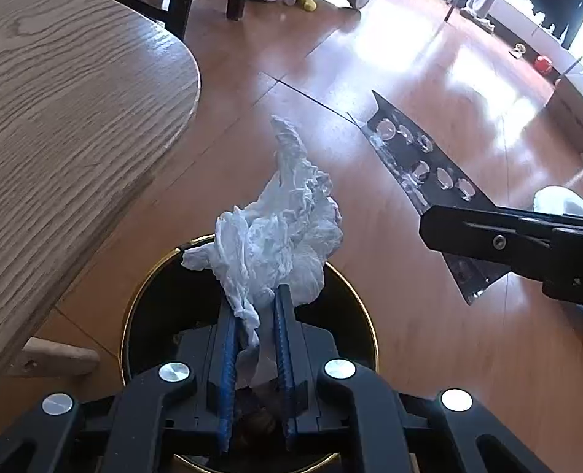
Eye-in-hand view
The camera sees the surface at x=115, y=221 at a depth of 15.0 cm.
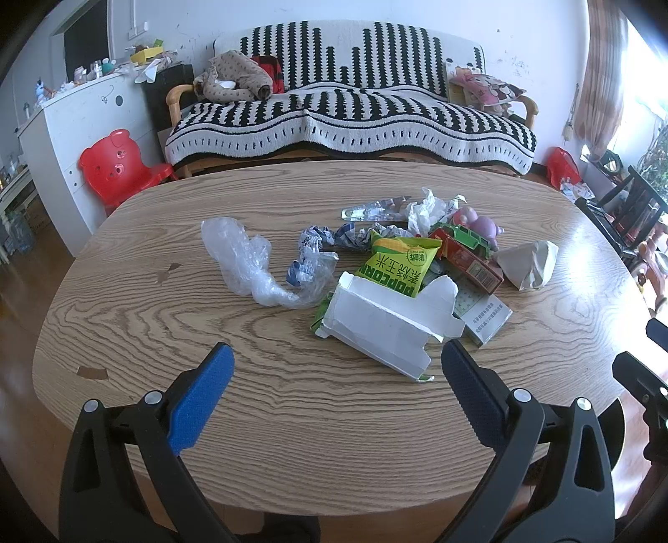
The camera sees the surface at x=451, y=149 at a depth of 86.2 cm.
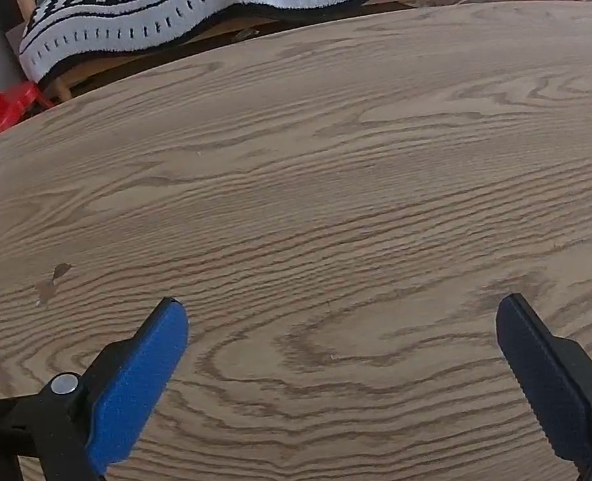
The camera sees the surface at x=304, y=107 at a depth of 33.3 cm.
